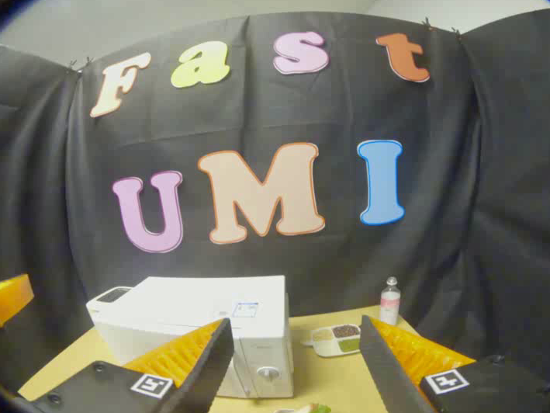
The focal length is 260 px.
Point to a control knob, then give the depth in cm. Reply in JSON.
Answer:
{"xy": [269, 373], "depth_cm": 36.8}

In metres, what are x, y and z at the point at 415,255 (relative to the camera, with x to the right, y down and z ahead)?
(0.487, 0.189, 0.749)

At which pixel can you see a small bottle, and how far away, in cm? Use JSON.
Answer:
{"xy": [390, 300], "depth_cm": 62.4}

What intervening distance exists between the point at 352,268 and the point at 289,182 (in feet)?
1.25

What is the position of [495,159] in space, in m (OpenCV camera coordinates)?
(0.778, -0.207, 0.606)

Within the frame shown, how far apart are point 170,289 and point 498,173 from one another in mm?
1122

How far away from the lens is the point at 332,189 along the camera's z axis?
2.421 feet

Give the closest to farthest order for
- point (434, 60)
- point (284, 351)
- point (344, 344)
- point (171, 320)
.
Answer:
point (284, 351) → point (171, 320) → point (344, 344) → point (434, 60)

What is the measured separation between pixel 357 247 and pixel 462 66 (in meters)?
0.98

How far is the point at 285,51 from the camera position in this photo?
0.69 m

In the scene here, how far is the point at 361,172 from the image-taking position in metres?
0.73

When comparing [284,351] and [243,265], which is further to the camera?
[243,265]

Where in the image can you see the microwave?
(201,320)

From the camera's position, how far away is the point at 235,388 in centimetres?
39.2

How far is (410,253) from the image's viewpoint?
2.447 feet

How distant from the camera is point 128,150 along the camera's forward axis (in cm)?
72.6

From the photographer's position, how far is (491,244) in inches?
24.69

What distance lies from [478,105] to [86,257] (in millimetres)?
1638

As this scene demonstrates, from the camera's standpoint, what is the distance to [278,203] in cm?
74.5

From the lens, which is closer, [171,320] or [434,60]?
[171,320]
